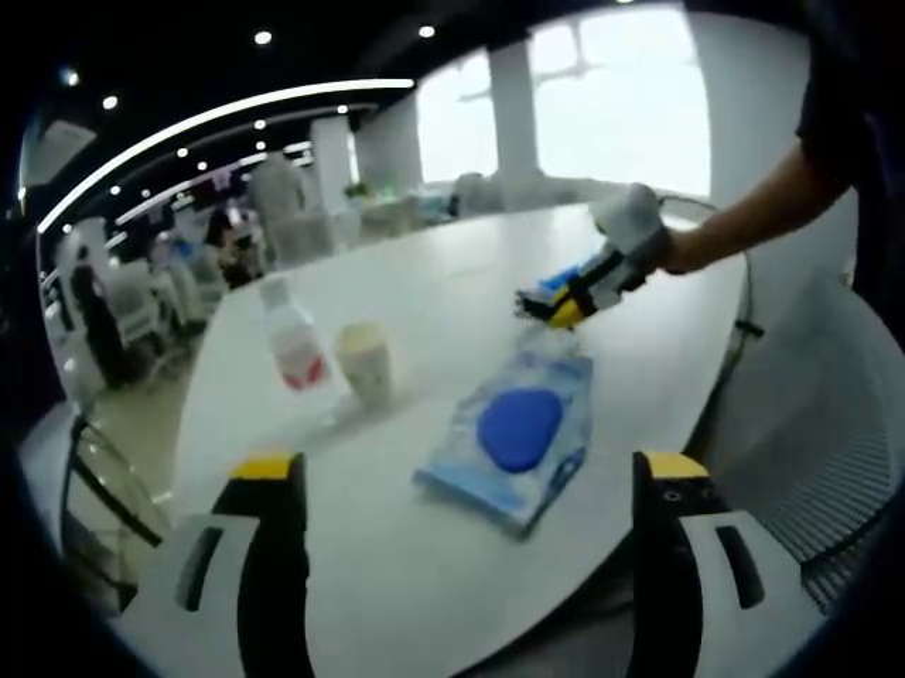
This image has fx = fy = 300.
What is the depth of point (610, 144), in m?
2.03
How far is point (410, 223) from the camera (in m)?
3.19
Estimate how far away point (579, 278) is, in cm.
34.8
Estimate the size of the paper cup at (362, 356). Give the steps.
Actual size ≈ 10.0 cm
Endpoints: (356, 324), (373, 407)
Size in pixels = √((373 − 356)² + (407 − 324)²) = 85 px
